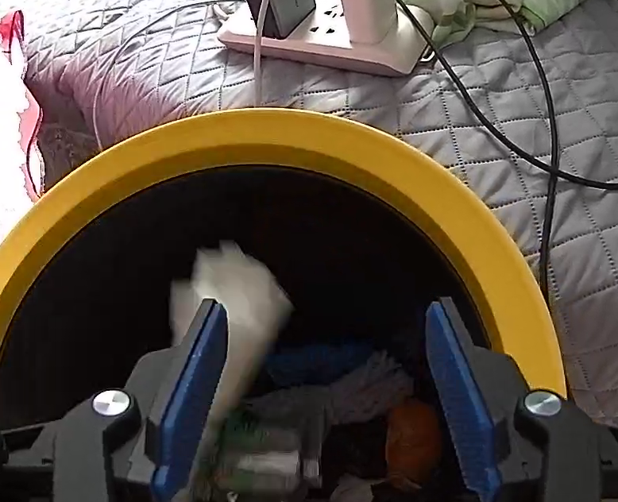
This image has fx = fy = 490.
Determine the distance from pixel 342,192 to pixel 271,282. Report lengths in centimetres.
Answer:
6.9 centimetres.
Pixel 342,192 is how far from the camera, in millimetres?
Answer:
219 millimetres.
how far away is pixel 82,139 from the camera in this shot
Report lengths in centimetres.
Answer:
59.7 centimetres.
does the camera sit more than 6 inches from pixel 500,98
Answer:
Yes.
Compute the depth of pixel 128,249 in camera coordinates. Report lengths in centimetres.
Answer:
25.8 centimetres.
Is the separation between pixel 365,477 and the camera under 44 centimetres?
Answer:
Yes.
